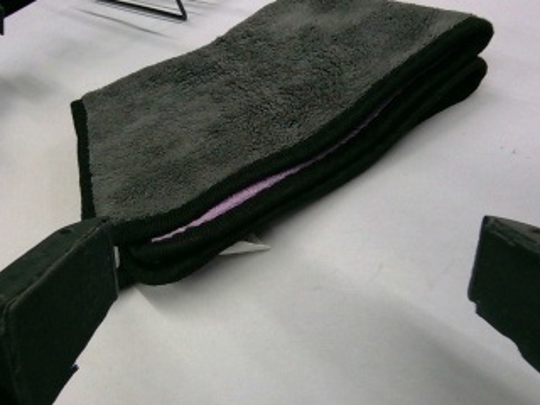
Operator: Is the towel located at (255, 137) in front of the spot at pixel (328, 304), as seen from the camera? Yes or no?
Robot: no
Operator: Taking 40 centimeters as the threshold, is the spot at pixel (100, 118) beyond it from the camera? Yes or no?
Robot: no
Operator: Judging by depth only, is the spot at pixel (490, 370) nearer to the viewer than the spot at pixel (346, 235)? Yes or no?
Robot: yes
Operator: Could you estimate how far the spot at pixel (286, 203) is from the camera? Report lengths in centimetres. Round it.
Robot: approx. 16 centimeters
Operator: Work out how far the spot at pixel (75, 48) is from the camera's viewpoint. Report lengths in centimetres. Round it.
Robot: approx. 36 centimeters
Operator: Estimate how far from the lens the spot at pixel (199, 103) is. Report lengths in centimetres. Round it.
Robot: approx. 20 centimeters
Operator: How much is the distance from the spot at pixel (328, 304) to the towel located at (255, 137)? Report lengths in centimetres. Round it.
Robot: approx. 8 centimeters
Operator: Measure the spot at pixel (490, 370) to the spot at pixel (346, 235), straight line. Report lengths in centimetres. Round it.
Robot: approx. 7 centimeters
